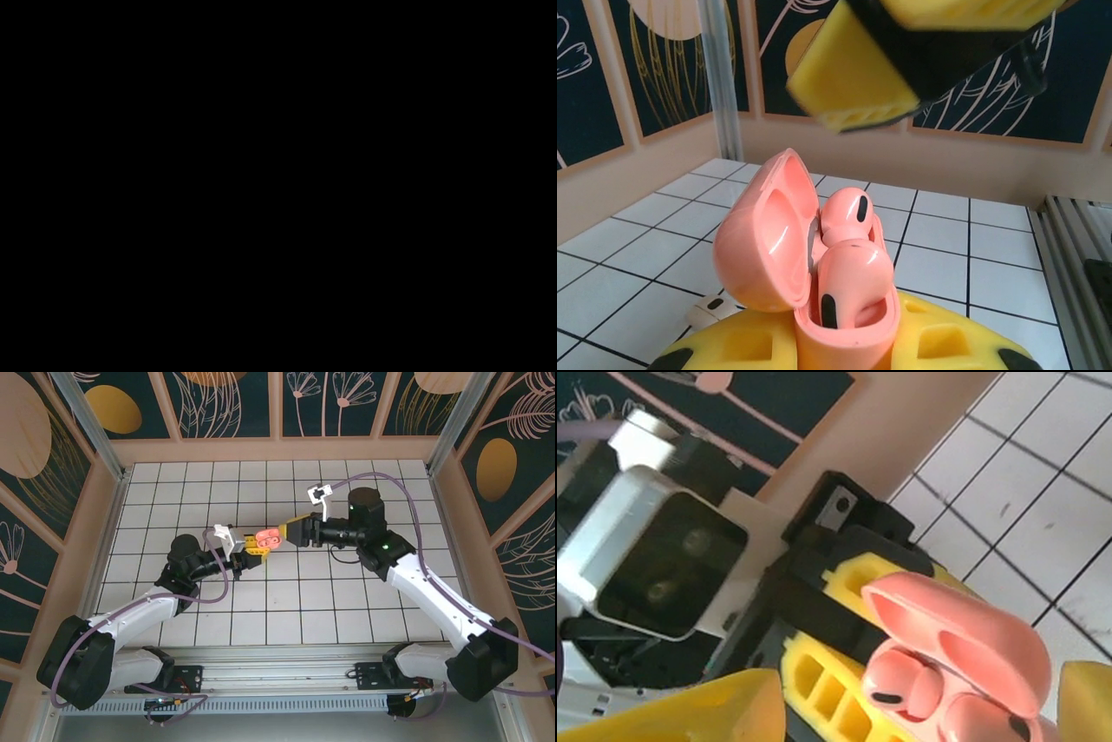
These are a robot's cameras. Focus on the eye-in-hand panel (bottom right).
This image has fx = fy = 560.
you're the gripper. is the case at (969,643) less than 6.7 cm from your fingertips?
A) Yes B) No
A
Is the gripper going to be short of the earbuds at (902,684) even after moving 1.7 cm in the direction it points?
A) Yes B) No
A
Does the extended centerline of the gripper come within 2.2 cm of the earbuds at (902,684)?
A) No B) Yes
A
